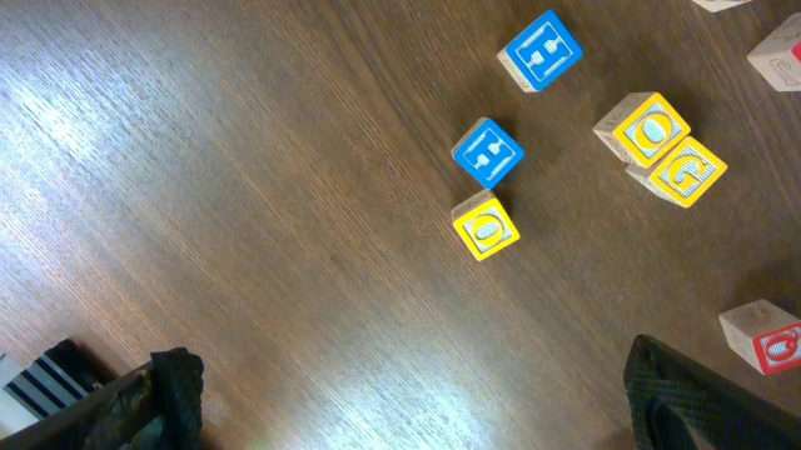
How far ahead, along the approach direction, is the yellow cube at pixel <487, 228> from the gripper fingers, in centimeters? About 15.0 cm.
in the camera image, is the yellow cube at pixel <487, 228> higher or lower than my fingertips Higher.
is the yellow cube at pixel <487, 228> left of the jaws No.
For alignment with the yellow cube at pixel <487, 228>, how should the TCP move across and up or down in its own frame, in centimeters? Right 5.2 cm / down 3.7 cm.
